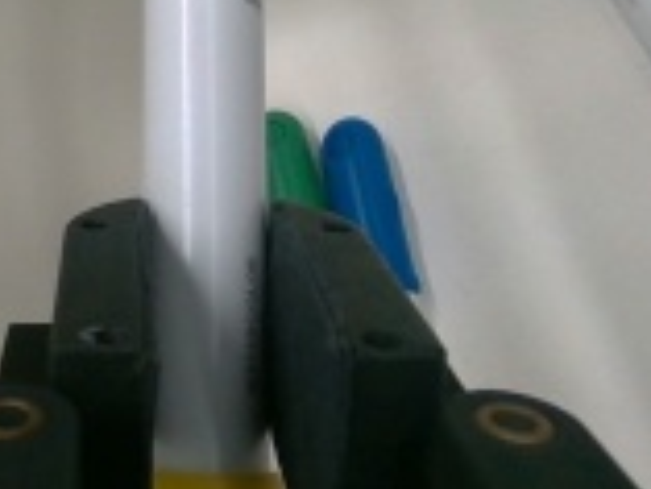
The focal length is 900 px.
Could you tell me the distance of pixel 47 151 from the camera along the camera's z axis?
0.182 meters

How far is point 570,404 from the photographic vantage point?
0.728 ft

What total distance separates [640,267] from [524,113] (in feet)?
0.148

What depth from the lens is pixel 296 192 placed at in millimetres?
230

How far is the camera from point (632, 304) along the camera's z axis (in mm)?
228

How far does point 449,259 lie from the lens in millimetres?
232

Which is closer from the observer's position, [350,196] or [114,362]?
[114,362]

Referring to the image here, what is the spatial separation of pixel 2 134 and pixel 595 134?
146 millimetres

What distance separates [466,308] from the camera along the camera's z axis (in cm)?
22.8

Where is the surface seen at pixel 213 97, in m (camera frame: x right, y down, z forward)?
(-0.012, -0.015, 0.094)

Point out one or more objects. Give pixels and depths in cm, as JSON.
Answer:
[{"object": "yellow marker", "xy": [201, 84], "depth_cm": 9.4}]

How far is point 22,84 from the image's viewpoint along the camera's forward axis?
0.581 ft

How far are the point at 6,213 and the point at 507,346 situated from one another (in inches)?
4.89

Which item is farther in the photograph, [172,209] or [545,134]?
[545,134]

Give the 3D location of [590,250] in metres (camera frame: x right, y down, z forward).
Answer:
(0.060, 0.001, 0.231)

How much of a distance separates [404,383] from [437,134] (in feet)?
0.575

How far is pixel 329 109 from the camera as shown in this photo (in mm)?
246

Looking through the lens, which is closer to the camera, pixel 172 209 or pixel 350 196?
pixel 172 209
